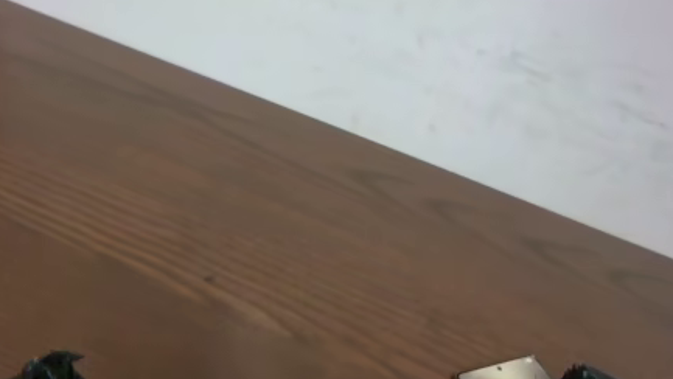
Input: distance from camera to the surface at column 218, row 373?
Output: 0.278 metres
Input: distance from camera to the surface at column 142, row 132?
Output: 0.467 metres
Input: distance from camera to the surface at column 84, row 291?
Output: 0.295 metres
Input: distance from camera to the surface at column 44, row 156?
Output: 0.391 metres
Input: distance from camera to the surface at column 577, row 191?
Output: 0.601 metres
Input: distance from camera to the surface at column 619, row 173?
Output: 0.582 metres
